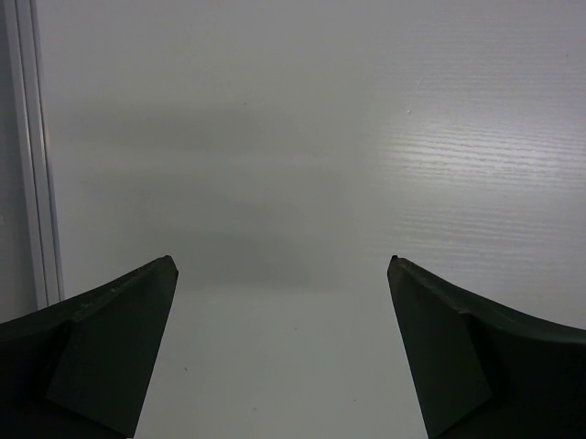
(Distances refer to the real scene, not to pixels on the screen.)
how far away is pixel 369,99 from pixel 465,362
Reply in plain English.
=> Straight line: 21.0 cm.
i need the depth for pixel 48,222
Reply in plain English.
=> The depth is 30.1 cm.
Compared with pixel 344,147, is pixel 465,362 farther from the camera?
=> No
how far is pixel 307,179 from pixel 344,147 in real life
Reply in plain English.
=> Approximately 3.6 cm.
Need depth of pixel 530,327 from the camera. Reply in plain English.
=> Estimated at 7.1 cm.
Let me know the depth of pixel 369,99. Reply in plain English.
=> Estimated at 25.4 cm.
